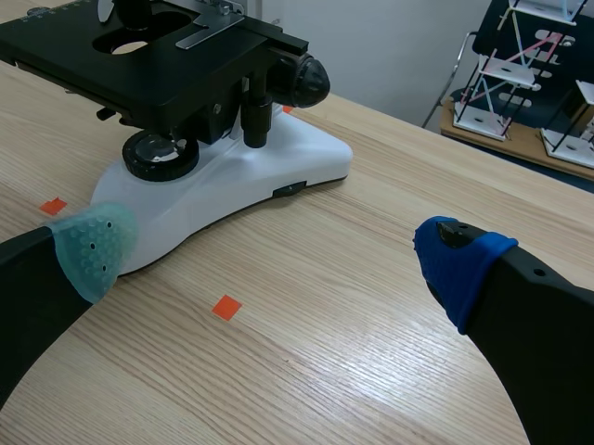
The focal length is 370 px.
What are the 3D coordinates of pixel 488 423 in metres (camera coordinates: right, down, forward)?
(0.151, 0.165, 0.292)

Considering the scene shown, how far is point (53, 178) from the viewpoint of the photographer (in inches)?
15.54

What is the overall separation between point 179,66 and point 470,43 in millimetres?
1335

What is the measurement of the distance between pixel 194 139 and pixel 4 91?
1.140 ft

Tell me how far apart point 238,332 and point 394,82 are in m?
1.35

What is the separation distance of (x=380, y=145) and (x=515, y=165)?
0.20 metres

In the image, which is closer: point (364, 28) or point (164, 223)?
point (164, 223)

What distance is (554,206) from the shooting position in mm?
478

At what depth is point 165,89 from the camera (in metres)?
0.20

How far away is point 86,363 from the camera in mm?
279

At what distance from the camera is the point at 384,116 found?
56.7 centimetres

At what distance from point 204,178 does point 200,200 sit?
0.02 meters

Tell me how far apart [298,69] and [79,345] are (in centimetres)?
29.9

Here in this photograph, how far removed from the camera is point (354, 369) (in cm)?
30.5

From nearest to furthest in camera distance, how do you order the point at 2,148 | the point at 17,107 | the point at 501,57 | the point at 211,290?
the point at 211,290 < the point at 2,148 < the point at 17,107 < the point at 501,57

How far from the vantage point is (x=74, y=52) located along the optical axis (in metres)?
0.22

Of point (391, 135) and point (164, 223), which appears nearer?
point (164, 223)

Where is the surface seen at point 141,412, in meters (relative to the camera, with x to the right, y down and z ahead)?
(-0.118, 0.141, 0.263)

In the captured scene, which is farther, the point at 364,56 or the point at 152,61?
the point at 364,56

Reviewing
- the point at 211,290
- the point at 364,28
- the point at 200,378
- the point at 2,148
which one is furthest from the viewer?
the point at 364,28

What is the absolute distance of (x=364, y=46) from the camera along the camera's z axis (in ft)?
4.24

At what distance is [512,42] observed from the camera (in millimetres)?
1071

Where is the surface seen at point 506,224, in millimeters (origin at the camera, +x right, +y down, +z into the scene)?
(250, 5, 444)
